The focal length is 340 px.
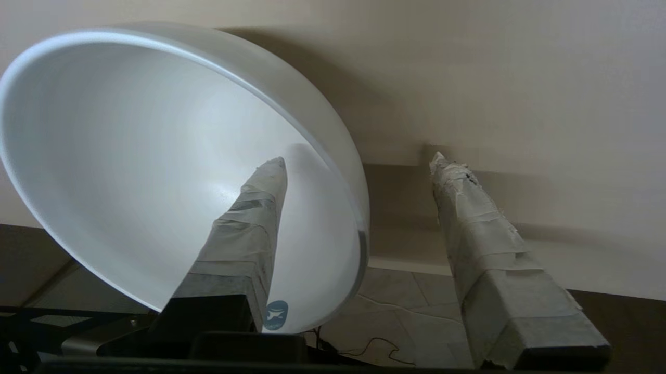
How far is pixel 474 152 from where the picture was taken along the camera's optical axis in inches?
5.71

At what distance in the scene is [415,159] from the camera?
15.5 cm

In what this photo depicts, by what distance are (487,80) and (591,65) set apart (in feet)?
0.109

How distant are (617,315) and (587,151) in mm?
293

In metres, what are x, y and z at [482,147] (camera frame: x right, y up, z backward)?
(0.062, 0.017, -0.142)

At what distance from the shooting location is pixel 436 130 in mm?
144

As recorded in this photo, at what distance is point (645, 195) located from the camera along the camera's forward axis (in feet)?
0.459

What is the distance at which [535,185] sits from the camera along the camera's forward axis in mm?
147

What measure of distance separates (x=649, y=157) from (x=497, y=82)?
6.8 centimetres

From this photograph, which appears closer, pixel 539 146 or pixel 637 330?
pixel 539 146

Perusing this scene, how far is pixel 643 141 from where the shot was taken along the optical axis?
4.99 inches

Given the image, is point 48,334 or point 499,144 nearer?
point 499,144

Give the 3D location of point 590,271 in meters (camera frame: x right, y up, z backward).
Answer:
(0.130, -0.043, -0.171)

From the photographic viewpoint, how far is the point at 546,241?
16.4cm

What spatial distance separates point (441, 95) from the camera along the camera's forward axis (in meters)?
0.134

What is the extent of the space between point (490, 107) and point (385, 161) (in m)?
0.050

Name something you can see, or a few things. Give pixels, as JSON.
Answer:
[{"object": "bowl", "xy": [130, 171]}, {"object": "small round blue-grey sticker", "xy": [276, 315]}]

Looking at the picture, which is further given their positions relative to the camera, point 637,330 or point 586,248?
point 637,330
